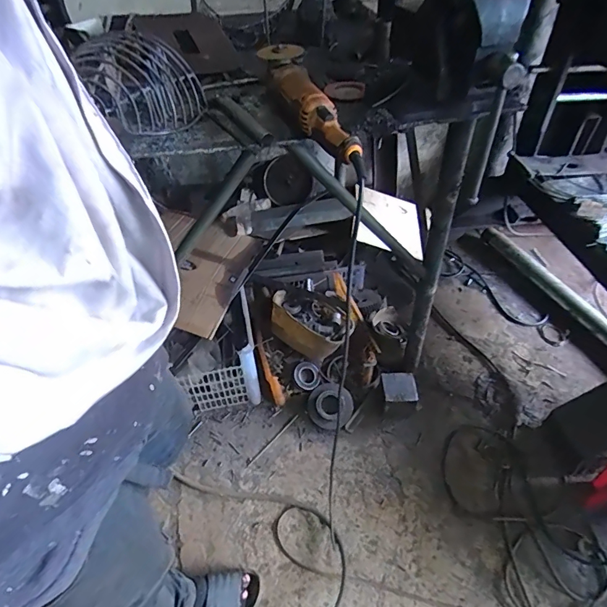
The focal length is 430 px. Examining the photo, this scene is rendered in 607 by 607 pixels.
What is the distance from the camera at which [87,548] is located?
0.390 meters

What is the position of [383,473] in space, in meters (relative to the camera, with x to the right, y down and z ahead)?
(0.226, 0.482, 1.208)

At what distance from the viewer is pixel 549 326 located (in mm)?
1564

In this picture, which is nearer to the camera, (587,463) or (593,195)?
(587,463)

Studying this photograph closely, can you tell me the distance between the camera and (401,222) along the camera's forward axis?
1657 millimetres

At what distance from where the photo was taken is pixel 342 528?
1106 mm

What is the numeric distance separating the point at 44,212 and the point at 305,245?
141.1 centimetres

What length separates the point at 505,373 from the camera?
56.40 inches

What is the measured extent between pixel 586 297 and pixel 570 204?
19.64 inches

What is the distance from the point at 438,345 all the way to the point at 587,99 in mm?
1006

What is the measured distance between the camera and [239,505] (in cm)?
115.5

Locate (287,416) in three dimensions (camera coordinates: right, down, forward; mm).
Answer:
(-51, 354, 1341)

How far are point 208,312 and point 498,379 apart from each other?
0.962 m

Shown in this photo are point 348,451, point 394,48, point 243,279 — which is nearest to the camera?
point 394,48

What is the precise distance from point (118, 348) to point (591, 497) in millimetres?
1304

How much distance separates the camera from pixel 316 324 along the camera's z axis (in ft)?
4.401

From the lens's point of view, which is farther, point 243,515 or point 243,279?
point 243,279

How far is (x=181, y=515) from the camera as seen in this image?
1.142 meters

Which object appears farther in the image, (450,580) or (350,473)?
(350,473)

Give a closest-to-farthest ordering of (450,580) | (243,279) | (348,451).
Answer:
(450,580) → (348,451) → (243,279)

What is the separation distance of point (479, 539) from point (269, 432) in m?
0.626

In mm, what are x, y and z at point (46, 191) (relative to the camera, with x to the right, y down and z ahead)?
(-112, -49, 186)

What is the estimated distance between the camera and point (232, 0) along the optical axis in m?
1.306
